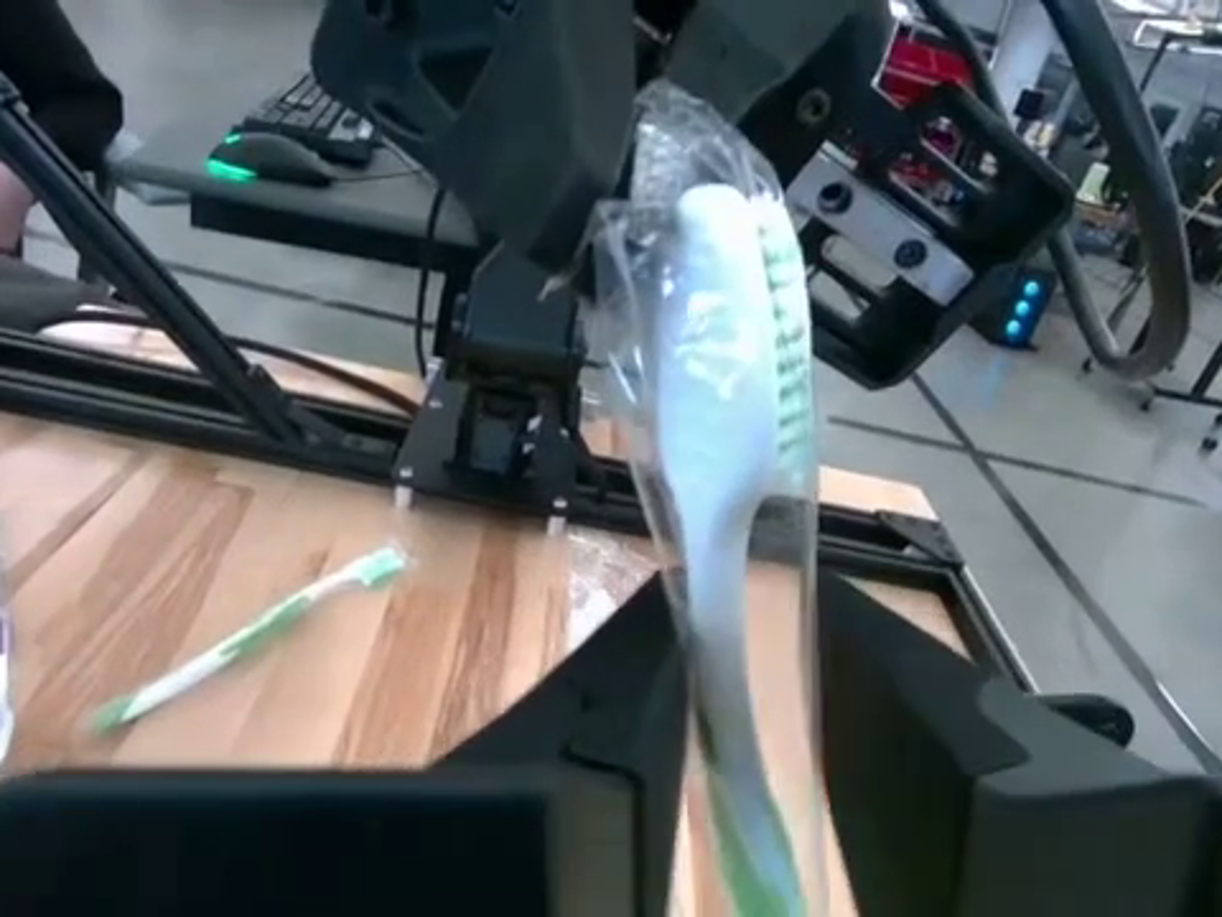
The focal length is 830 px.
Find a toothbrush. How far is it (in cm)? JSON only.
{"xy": [370, 571], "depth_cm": 49.6}
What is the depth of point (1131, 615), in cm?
263.2
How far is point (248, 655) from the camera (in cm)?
42.4
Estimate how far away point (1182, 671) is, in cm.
243.3
